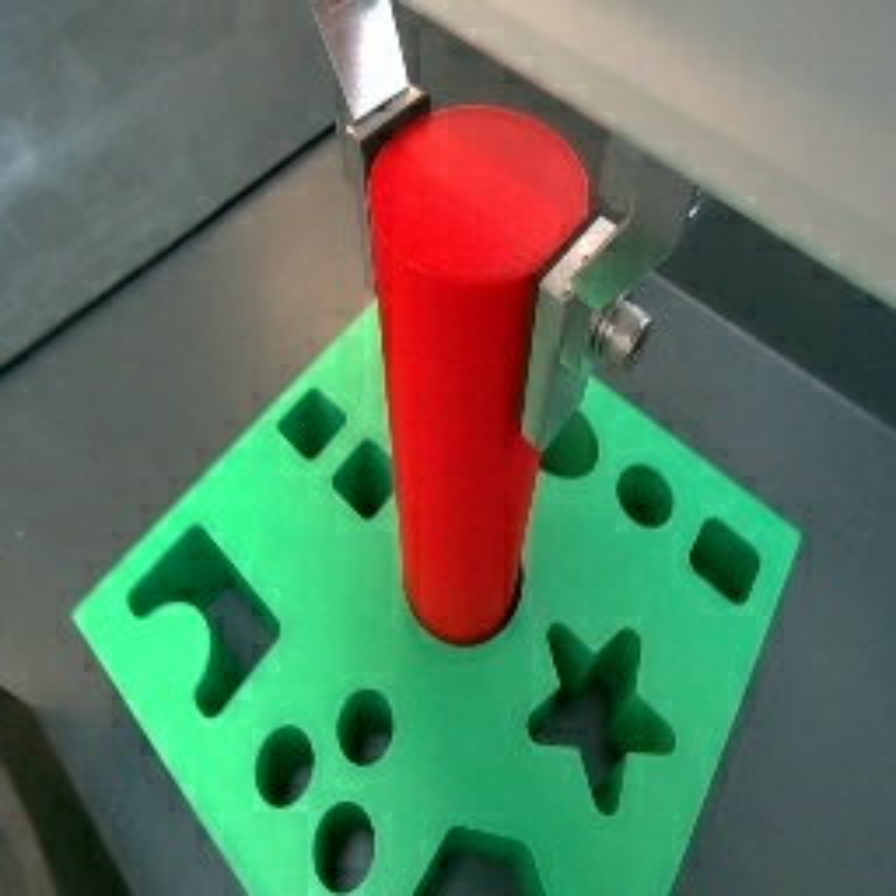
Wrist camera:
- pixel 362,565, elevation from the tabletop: 4.8 centimetres.
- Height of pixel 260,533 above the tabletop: 4.8 centimetres.
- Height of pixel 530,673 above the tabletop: 4.9 centimetres.
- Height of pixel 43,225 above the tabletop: 3.6 centimetres.
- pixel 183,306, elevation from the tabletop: 0.0 centimetres.
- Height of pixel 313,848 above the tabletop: 4.7 centimetres.
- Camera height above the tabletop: 26.4 centimetres.
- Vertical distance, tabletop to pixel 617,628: 4.9 centimetres.
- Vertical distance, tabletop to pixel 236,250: 0.0 centimetres.
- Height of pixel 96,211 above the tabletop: 3.0 centimetres.
